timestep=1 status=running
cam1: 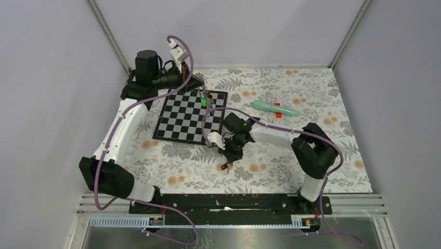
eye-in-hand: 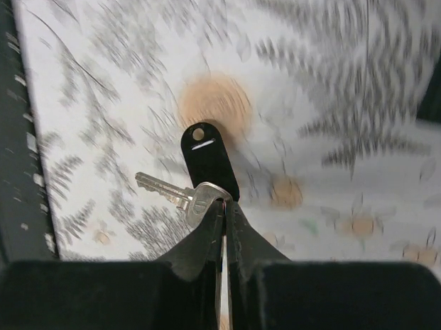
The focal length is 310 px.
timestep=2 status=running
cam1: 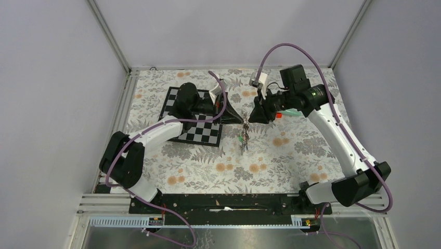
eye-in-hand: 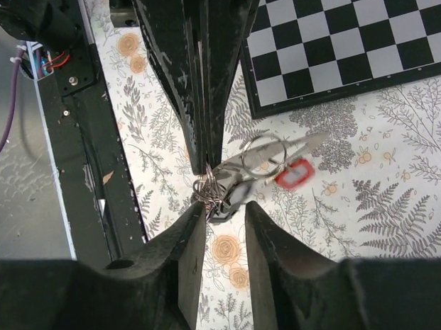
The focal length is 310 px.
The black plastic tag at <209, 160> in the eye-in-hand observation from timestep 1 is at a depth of 15.8 cm.
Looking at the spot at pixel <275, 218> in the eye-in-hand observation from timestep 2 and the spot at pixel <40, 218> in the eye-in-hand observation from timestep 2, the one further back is the spot at pixel <40, 218> in the eye-in-hand observation from timestep 2.
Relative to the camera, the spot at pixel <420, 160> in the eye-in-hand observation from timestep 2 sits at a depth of 37.4 cm.
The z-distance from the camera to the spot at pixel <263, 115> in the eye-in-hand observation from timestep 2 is 41.2 cm.
